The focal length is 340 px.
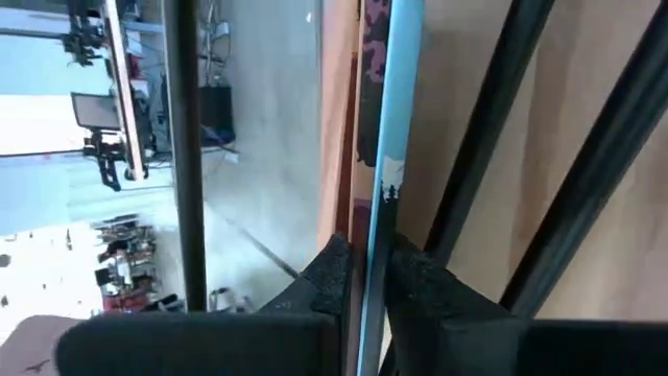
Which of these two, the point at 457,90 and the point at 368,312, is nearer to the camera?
the point at 368,312

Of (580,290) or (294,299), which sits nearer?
(294,299)

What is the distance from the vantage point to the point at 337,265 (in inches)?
3.10

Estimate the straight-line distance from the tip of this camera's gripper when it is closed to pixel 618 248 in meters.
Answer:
0.124

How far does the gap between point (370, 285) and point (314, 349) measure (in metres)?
0.054

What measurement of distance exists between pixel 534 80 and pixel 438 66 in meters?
0.061

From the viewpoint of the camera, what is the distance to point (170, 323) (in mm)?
36

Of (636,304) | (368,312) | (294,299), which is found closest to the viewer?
(294,299)

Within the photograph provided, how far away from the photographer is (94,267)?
380.5cm

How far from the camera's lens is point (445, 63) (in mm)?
208

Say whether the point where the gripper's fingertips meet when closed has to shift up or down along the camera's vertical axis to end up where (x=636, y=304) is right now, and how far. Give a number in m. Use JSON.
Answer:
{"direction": "down", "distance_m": 0.032}

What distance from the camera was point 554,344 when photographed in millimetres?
34

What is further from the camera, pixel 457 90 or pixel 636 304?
pixel 457 90

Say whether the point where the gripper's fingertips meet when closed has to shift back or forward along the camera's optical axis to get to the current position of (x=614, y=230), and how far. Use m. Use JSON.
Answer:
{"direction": "forward", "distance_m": 0.041}

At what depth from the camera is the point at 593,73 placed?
14.7 centimetres

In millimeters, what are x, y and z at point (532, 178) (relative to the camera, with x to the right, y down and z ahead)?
(103, -7, 177)

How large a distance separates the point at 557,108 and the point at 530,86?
0.056 ft

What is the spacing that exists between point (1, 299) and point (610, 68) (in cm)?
502.4

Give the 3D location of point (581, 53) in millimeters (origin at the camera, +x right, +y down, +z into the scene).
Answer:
(109, -61, 149)

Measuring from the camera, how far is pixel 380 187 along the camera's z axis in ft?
0.290

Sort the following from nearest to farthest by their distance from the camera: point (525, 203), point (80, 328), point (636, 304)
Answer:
1. point (80, 328)
2. point (636, 304)
3. point (525, 203)

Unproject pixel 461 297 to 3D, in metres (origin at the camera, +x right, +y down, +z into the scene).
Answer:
(0.024, 0.020, 0.064)

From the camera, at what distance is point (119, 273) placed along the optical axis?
3888 millimetres

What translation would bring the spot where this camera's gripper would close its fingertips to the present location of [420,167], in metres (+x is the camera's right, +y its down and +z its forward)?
(0.048, -0.035, 0.128)

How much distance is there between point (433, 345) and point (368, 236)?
36 millimetres

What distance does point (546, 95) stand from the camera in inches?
6.46

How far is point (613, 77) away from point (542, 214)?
70 mm
